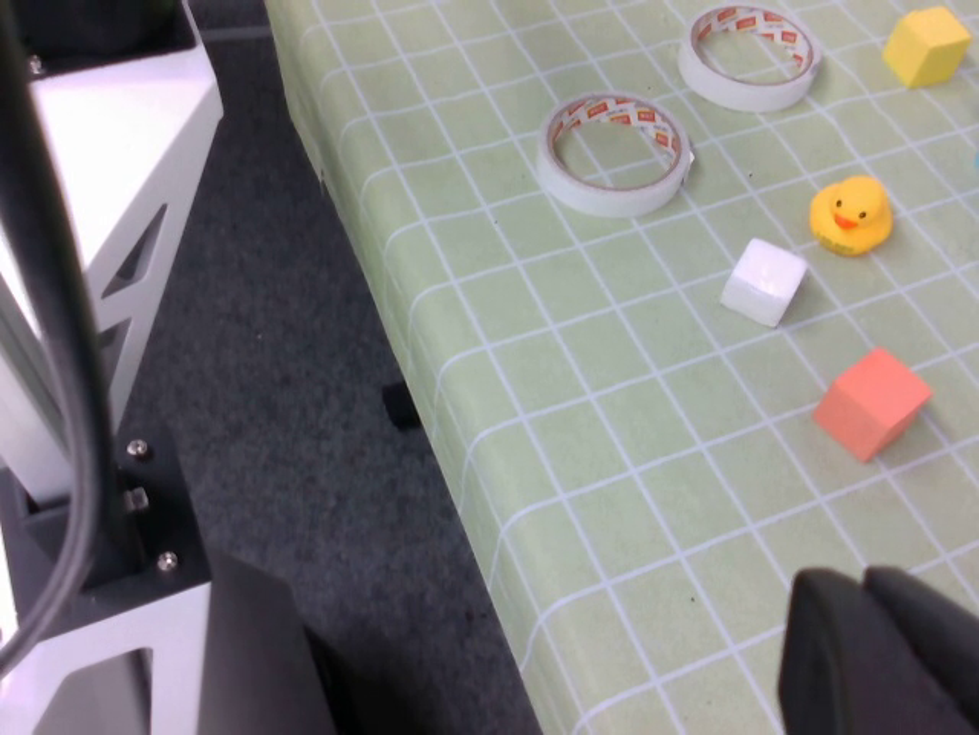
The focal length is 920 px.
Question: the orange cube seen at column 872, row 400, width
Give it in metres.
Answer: 0.051 metres wide.

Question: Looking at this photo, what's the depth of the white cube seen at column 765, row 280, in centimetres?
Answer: Maybe 50.7 centimetres.

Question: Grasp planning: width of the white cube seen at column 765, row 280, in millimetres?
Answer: Around 34 millimetres, I'd say.

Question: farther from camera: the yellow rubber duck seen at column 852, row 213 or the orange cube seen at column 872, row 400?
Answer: the yellow rubber duck

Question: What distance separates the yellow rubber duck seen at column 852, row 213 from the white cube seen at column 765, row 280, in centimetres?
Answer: Looks like 7.2 centimetres.

